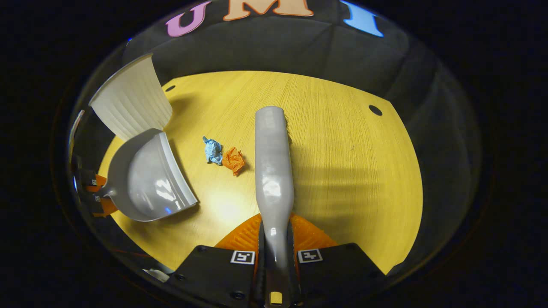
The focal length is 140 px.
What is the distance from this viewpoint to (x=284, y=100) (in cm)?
30.1

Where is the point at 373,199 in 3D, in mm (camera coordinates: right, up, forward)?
(180, -64, 192)

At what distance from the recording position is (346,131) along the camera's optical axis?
25.7cm

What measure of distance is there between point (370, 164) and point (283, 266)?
0.823 ft

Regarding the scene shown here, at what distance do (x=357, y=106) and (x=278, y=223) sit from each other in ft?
1.298

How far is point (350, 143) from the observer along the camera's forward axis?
0.793 ft

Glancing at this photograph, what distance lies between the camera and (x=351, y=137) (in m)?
0.250

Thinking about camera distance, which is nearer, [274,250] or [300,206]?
[274,250]

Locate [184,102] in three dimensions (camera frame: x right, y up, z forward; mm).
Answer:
(-247, 215, 315)

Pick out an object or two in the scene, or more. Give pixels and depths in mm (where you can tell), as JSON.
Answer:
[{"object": "blue scrap", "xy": [212, 150], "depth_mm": 220}, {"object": "dustpan", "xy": [147, 184]}, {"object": "bin", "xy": [128, 101]}, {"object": "grey broom", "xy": [272, 162], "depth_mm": 122}]

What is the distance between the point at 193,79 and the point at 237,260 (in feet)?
2.056

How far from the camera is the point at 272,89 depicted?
327mm

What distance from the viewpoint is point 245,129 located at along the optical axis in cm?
25.9

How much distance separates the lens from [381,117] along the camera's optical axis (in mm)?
292

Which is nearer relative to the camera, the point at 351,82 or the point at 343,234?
the point at 343,234

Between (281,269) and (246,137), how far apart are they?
0.234 meters

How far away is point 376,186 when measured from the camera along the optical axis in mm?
203

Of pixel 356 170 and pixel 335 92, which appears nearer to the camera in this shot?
pixel 356 170
